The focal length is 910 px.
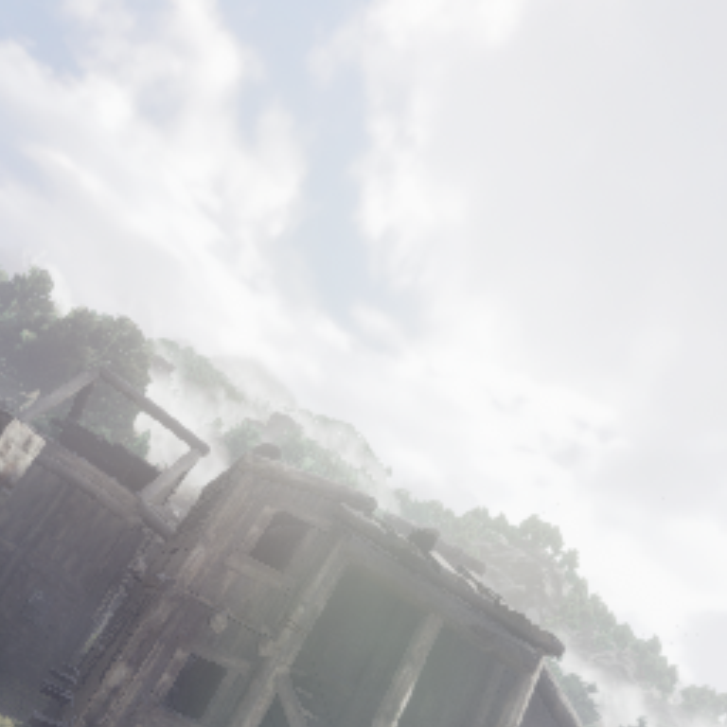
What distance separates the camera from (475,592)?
1726cm

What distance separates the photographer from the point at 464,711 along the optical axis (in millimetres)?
19142

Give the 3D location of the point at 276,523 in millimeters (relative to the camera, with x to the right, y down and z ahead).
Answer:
(-2089, 4199, 24015)

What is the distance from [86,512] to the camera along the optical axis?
29190 mm

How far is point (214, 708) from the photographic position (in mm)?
15941

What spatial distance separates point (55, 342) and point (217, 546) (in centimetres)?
6172

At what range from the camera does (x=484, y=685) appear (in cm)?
1928

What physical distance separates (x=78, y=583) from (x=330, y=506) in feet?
47.2

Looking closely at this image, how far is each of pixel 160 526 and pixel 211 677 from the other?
9.71 metres

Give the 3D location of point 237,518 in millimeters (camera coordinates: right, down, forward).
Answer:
(-2175, 2826, 16829)

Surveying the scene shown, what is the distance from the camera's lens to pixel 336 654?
1871 cm

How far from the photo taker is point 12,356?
74078 millimetres

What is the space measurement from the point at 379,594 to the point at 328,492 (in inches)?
129

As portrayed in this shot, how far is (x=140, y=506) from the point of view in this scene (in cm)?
2932

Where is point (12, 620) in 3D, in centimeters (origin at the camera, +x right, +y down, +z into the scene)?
(-1012, 761, 2809)

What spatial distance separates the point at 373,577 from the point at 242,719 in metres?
3.28

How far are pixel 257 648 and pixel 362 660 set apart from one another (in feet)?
11.1

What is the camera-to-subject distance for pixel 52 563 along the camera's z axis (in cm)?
2865
